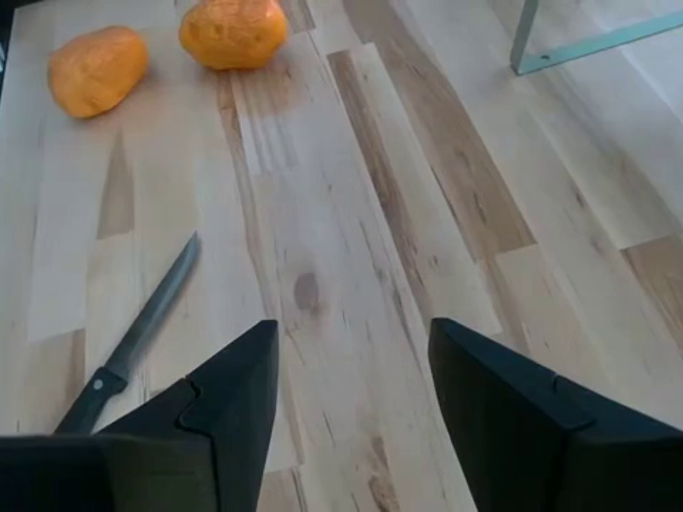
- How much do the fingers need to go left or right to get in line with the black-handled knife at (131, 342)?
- 134 mm left
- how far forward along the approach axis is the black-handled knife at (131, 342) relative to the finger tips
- 166 mm
